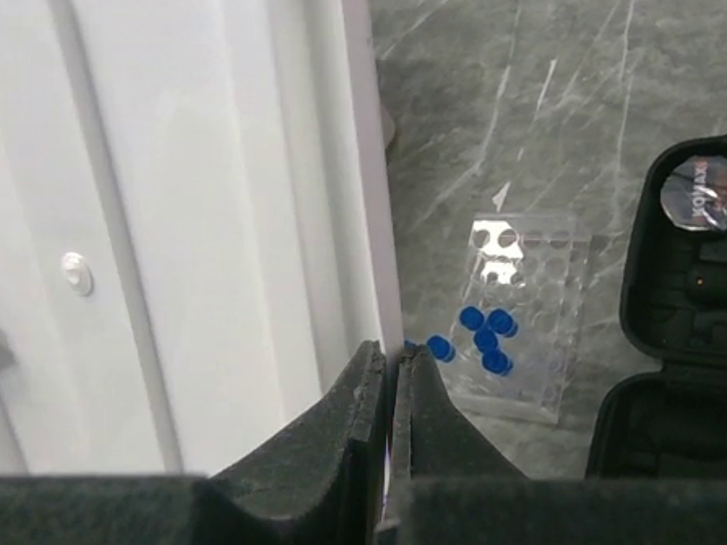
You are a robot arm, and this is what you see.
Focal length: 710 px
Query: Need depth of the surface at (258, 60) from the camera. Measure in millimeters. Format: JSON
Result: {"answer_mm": 152}
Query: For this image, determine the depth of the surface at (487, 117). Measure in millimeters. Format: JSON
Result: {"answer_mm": 565}
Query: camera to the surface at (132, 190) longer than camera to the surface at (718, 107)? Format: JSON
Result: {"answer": false}
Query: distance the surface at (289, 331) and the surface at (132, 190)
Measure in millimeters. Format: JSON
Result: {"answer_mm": 60}
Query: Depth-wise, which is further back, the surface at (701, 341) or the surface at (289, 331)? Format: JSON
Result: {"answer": "surface at (701, 341)"}
